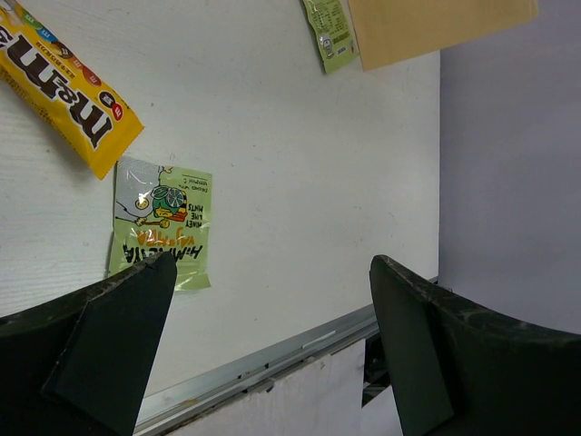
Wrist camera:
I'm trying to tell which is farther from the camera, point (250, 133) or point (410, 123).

Point (410, 123)

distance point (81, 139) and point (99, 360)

Roughly 186 millimetres

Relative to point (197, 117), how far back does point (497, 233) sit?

Roughly 433 millimetres

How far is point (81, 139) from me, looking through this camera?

Roughly 231 millimetres

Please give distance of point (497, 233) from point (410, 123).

Roughly 323 millimetres

